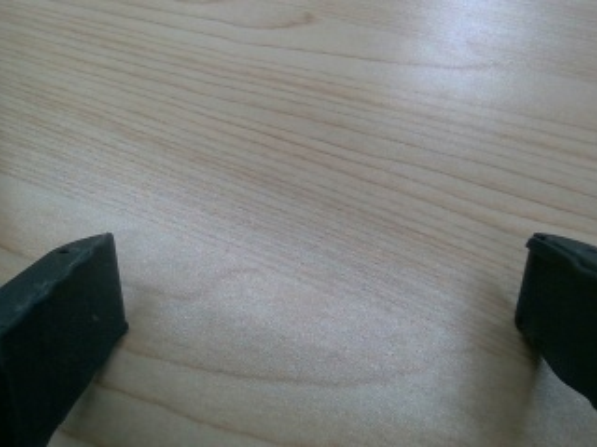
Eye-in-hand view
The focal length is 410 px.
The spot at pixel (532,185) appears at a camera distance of 11.5 centimeters.
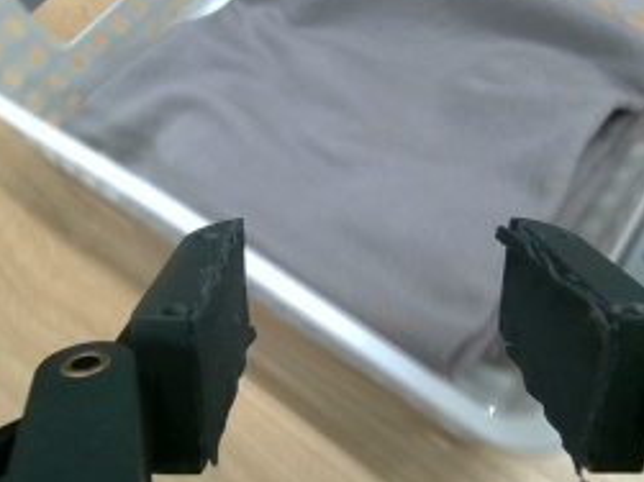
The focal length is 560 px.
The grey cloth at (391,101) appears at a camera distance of 22.9 centimeters.
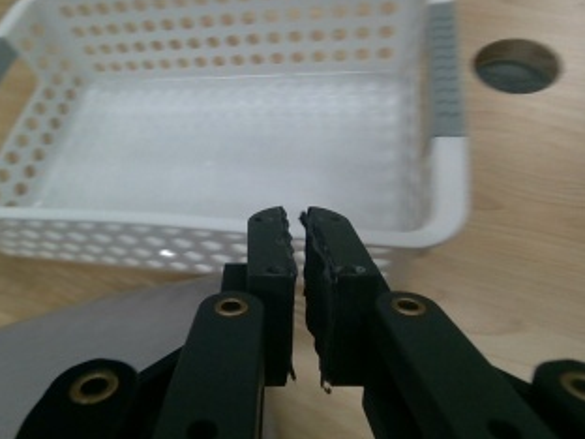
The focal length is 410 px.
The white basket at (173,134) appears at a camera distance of 27.7 centimeters.
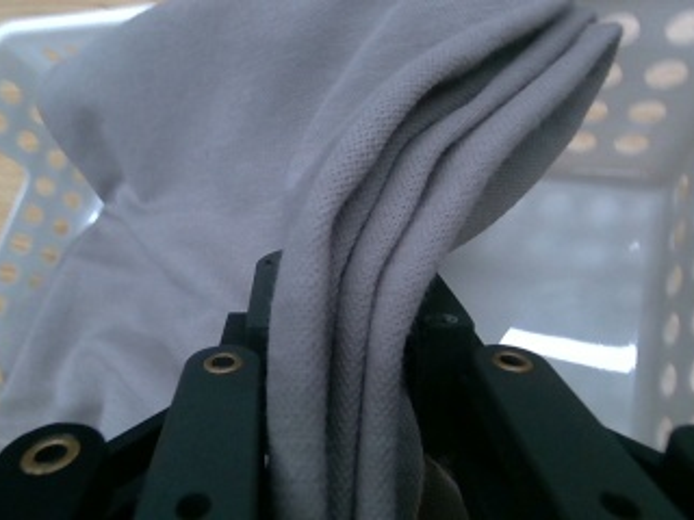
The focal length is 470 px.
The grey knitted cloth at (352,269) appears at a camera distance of 7.7 centimeters.
